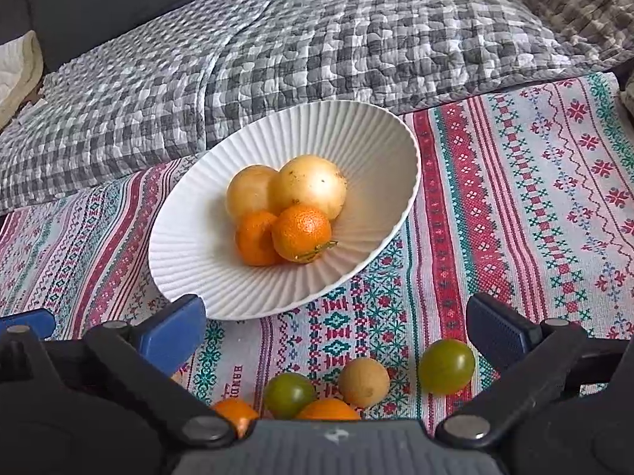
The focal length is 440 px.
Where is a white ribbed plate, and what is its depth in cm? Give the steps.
Location: (191, 252)
Opposite edges: (155, 282), (413, 137)
Size in the image = sqrt((413 - 155)^2 + (282 - 137)^2) = 296 px
Real size: about 20.8 cm
Depth = focal length * real size / size in the image = 440 * 20.8 / 296 = 30.9 cm
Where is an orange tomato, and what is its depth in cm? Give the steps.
Location: (301, 230)
Opposite edges: (276, 250), (326, 216)
Size in the image = sqrt((326 - 276)^2 + (250 - 216)^2) = 60 px
Real size: about 3.8 cm
Depth = focal length * real size / size in the image = 440 * 3.8 / 60 = 27.9 cm
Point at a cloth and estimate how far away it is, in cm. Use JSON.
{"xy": [545, 206], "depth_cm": 26.8}
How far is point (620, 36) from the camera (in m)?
0.301
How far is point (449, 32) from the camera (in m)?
0.381
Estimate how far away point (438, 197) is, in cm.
31.0
